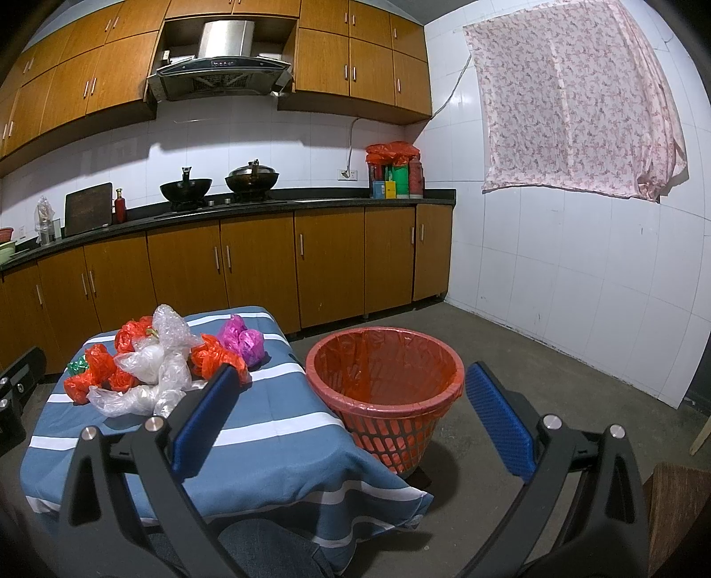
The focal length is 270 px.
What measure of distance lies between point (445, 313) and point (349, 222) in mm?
924

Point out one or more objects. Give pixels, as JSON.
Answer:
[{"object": "pink floral curtain", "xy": [573, 98]}]

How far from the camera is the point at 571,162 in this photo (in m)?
1.031

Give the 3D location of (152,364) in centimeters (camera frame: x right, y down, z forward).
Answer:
(-29.4, 10.7, 30.7)

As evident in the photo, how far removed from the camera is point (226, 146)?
1482 millimetres

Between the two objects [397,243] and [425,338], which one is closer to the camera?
[425,338]

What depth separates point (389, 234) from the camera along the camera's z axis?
1.614 meters

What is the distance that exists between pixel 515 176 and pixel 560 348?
1.080 m

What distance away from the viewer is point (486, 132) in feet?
4.709

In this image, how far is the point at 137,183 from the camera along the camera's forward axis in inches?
48.99

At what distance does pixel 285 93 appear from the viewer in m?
1.387

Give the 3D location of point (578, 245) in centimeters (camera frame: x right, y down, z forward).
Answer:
(118.4, -23.9, 106.8)

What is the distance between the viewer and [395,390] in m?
0.585

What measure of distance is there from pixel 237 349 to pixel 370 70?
1.914 metres

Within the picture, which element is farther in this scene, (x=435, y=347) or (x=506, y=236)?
(x=506, y=236)

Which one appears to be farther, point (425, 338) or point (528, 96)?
point (528, 96)

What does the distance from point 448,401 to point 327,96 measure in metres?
1.767

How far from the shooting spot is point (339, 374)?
1.821 feet
